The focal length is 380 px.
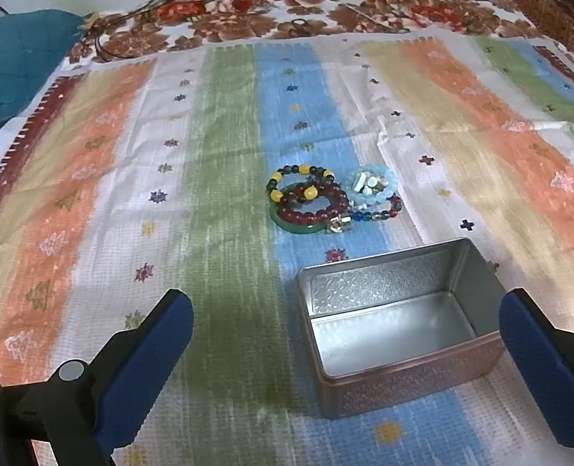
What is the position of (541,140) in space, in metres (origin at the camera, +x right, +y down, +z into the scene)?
(0.386, -0.135, 0.467)

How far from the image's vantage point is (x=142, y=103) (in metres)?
0.590

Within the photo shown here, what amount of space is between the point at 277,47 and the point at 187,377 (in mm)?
668

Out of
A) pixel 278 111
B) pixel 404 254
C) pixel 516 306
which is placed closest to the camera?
pixel 516 306

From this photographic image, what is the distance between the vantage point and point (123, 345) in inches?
3.43

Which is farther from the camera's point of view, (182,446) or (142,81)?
(142,81)

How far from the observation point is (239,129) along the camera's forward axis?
0.524 metres

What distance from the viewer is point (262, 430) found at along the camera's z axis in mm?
244

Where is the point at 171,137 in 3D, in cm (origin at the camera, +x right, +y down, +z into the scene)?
(-17.2, -13.3, 51.8)

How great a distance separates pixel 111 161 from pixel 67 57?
54.9 cm

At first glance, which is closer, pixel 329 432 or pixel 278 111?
pixel 329 432

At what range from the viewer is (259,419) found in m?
0.250

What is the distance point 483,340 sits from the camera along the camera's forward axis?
21.3 cm

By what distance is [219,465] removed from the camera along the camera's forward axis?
0.225 m

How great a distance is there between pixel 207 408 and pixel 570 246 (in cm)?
39.6

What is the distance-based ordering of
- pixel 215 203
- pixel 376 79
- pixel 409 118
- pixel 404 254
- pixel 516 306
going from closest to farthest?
pixel 516 306 → pixel 404 254 → pixel 215 203 → pixel 409 118 → pixel 376 79

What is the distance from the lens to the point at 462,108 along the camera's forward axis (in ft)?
1.708

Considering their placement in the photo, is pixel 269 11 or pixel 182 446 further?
pixel 269 11

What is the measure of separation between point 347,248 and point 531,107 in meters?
0.480

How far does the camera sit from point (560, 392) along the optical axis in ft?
0.210

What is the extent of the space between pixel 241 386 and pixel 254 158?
0.295 meters

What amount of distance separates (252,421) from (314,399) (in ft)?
0.162

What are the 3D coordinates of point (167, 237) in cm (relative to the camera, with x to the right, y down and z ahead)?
(-12.6, 0.7, 38.3)
